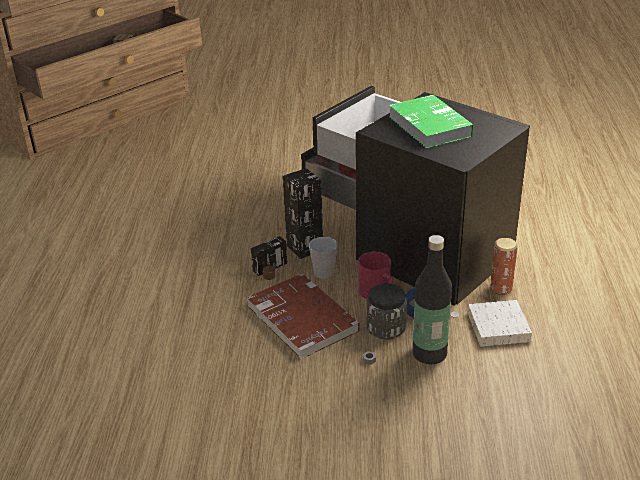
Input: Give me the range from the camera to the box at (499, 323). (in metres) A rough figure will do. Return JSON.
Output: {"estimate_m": 2.0}
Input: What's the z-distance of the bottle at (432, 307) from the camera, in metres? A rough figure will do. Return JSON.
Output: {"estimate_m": 1.8}
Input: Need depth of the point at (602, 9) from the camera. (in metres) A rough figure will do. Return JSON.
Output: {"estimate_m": 3.6}
